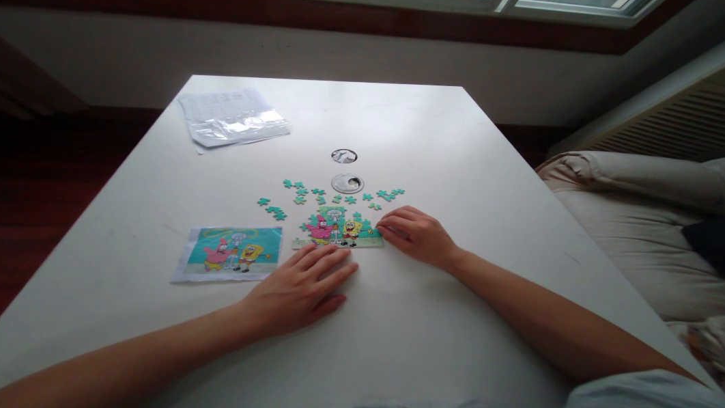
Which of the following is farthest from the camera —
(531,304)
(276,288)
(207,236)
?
(207,236)

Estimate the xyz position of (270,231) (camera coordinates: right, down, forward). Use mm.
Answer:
(-157, 63, 355)

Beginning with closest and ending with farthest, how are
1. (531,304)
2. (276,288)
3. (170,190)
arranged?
1. (276,288)
2. (531,304)
3. (170,190)

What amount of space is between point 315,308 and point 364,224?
18.1 cm

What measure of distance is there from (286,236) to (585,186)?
144.4cm

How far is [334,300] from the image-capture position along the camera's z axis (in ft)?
0.969

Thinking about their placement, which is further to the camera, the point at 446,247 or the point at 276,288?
the point at 446,247

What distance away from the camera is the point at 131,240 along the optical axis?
1.058ft

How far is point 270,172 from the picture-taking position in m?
0.426

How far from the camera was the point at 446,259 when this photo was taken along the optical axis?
12.89 inches

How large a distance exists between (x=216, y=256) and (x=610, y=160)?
62.91 inches

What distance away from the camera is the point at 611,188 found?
1.093 m

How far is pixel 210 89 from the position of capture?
0.560m

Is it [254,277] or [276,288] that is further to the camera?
[254,277]

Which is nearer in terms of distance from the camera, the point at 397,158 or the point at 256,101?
the point at 397,158

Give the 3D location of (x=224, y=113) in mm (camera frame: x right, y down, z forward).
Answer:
(-364, -319, 510)

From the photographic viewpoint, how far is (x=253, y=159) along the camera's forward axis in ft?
1.442

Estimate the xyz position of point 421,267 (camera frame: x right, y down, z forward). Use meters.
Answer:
(0.092, 0.133, 0.358)

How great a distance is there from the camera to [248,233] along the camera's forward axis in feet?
1.147

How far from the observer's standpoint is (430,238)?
0.322 m

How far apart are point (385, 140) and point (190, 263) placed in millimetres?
511

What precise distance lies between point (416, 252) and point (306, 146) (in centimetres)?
38.0

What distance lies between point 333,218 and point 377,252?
0.107 metres
